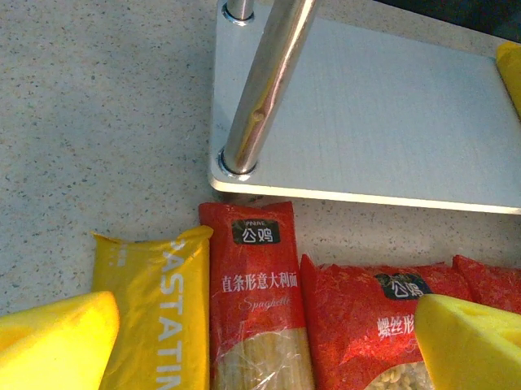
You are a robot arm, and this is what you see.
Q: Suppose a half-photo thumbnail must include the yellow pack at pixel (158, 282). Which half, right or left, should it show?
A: left
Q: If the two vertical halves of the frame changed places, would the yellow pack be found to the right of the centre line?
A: yes
